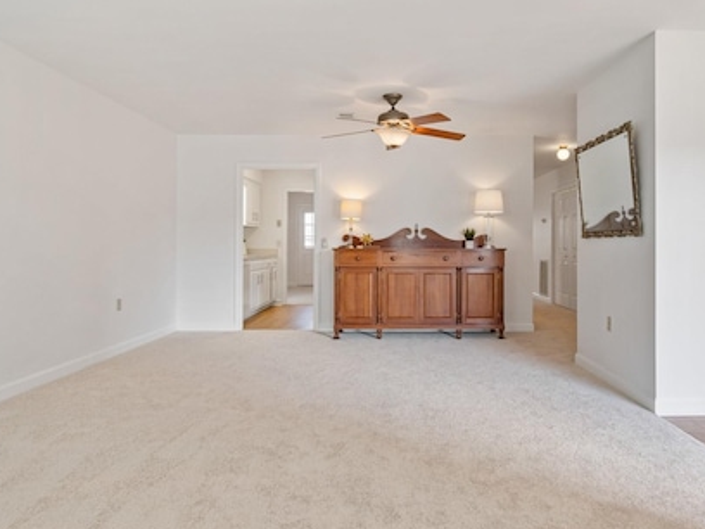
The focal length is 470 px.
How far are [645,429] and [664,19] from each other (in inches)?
94.8

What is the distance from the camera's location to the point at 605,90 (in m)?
3.40

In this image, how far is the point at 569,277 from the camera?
761cm

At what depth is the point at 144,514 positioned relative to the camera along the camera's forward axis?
1.88 m

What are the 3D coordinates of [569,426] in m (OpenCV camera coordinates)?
(1.26, 0.93, 2.65)

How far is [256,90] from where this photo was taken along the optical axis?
407cm

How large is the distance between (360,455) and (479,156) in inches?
167

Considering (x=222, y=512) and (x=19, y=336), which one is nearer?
(x=222, y=512)

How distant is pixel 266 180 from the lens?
8790 mm

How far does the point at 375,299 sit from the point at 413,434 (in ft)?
8.89

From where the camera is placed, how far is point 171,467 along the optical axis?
7.43 feet

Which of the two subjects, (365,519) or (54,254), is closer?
(365,519)

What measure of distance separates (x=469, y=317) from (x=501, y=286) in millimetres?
513

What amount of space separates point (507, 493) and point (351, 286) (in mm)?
3443

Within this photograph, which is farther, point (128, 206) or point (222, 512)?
point (128, 206)

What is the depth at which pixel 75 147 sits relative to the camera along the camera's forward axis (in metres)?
4.01

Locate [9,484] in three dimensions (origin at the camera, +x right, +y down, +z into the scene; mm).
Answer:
(-1443, 929, 2164)

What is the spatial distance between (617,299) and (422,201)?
276 centimetres

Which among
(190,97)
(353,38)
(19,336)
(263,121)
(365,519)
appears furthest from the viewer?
(263,121)

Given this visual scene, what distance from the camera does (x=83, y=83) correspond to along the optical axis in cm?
403

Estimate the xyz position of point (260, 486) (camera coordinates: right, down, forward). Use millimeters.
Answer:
(-378, 931, 2062)

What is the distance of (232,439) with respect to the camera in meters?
2.57

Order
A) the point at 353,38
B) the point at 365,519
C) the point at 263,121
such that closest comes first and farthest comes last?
the point at 365,519
the point at 353,38
the point at 263,121
